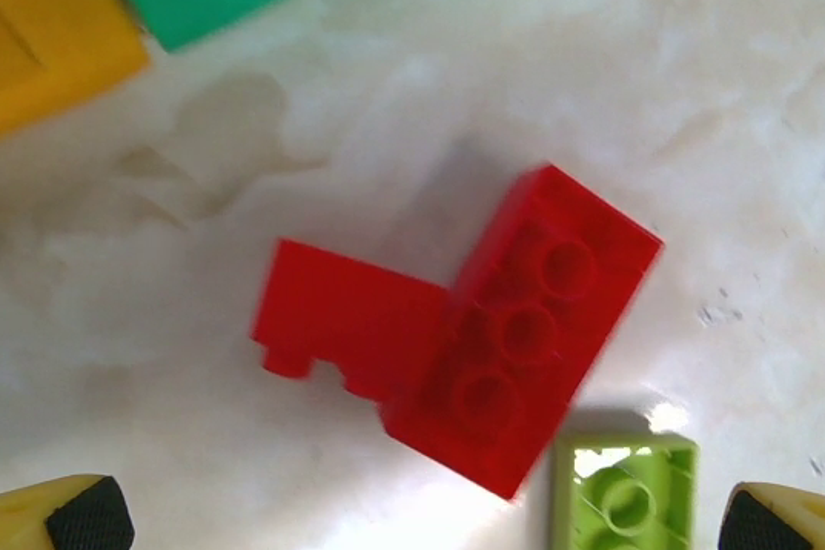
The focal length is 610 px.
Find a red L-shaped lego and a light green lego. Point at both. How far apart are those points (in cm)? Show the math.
Red L-shaped lego: pixel (458, 331), depth ≈ 12.5 cm
Light green lego: pixel (622, 546), depth ≈ 14.1 cm
Gap in the image plane ≈ 6.5 cm
Depth gap = 14.1 − 12.5 = 1.6 cm
Straight-line distance = √(gap in the image plane² + depth gap²) = √(6.5² + 1.6²) = 6.7 cm
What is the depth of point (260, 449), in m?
0.138
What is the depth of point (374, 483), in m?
0.143
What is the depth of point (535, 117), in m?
0.145
